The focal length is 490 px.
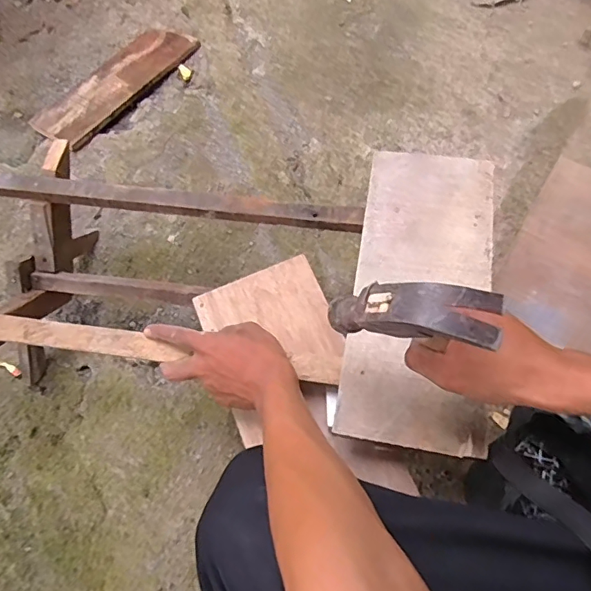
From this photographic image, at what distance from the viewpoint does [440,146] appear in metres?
0.851

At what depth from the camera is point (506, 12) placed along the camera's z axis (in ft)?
3.199

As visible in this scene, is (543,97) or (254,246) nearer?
(254,246)

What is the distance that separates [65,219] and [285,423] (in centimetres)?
50.2

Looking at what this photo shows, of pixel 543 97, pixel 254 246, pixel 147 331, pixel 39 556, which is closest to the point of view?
pixel 147 331

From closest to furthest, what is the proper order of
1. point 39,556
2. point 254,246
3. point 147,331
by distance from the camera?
point 147,331, point 39,556, point 254,246

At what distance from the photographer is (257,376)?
45.9 centimetres

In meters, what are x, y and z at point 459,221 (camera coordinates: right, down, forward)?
(0.186, -0.084, 0.555)

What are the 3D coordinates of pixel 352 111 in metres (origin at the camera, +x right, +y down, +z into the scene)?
(0.104, -0.335, 0.890)

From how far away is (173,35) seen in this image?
1.001 m

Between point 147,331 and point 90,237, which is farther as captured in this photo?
point 90,237

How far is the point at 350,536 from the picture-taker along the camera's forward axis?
0.841 ft

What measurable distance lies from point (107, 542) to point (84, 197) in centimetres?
44.2

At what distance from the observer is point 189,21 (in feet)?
3.366

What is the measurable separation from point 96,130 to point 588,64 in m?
0.921

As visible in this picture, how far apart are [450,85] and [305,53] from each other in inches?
11.23

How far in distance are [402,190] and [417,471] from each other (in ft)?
1.181

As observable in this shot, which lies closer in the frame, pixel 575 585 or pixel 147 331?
pixel 575 585

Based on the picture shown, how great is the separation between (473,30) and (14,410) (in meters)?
1.047

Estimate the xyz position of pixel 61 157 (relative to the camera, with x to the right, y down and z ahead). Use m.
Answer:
(-0.316, -0.186, 0.657)

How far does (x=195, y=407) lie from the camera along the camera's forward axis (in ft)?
2.260

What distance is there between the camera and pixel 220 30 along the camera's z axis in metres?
0.999

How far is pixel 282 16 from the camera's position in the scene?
100.3cm
